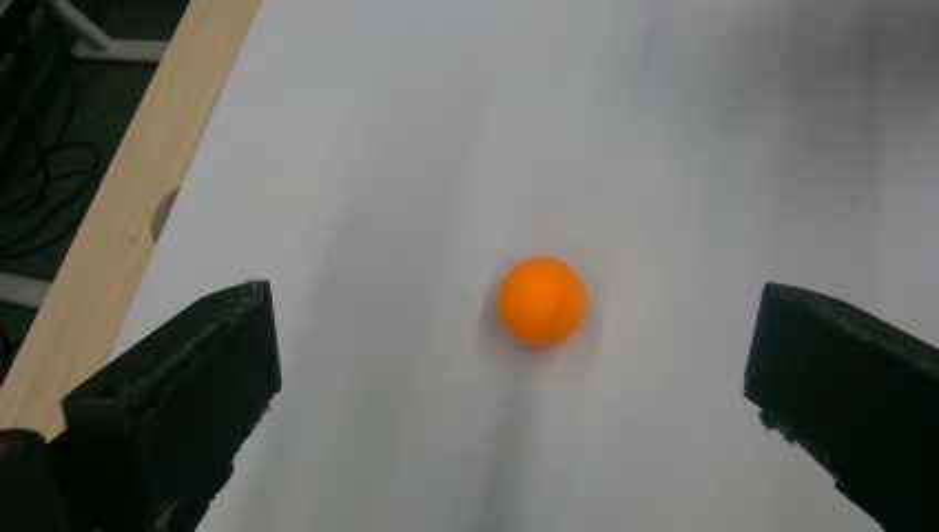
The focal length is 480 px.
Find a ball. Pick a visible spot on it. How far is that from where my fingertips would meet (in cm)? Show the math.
Where the fingertips would meet: pixel (510, 297), depth: about 11.4 cm
Ball: pixel (541, 300), depth: about 20.3 cm
Ahead = object depth - fingertip depth = 20.3 - 11.4 = 8.9 cm
Right of the fingertips: about 2.1 cm
Down from the fingertips: about 0.7 cm
Straight-line distance = sqrt(ahead^2 + right^2 + down^2) = sqrt(8.9^2 + 2.1^2 + 0.7^2) = 9.2 cm
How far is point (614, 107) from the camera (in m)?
0.269
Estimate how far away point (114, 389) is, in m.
0.056
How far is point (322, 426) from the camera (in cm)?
24.3
